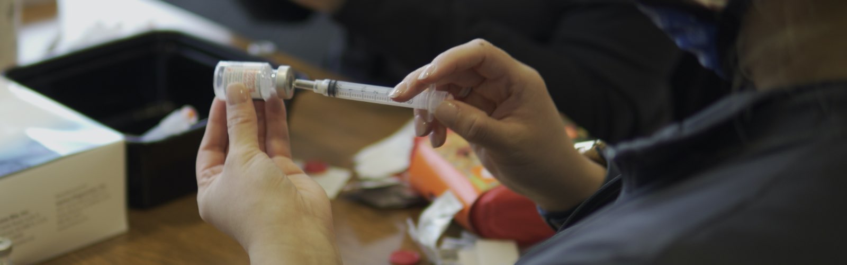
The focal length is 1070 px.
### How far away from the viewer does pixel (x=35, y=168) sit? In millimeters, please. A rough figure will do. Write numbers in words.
Five hundred eighty-nine millimetres.

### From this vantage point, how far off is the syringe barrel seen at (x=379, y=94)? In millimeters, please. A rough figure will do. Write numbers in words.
Six hundred seventeen millimetres.

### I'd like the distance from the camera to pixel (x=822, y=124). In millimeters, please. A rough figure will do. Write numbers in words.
Four hundred forty-one millimetres.

